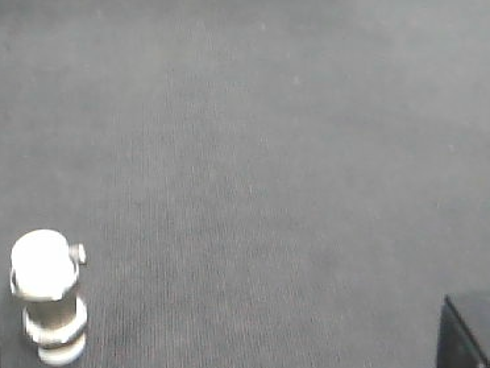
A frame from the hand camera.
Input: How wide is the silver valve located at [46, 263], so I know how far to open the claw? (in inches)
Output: 1.5
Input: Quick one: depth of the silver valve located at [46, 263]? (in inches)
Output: 15.0
